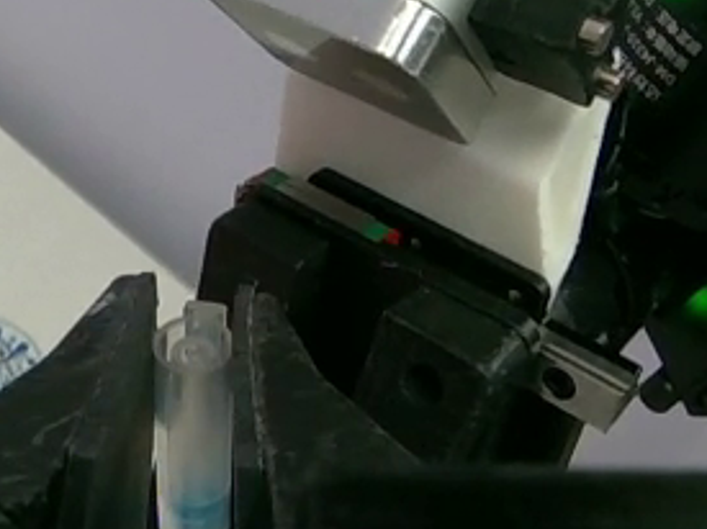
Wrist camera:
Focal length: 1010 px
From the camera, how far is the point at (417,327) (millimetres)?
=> About 165 millimetres.
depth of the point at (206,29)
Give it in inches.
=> The camera is 30.6 inches from the point at (206,29).
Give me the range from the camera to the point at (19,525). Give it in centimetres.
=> 6.2 centimetres from the camera.
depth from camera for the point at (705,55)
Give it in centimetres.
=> About 20.7 centimetres from the camera.
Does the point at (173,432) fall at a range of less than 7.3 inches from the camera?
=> Yes
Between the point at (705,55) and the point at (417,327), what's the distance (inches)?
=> The distance is about 3.5 inches.
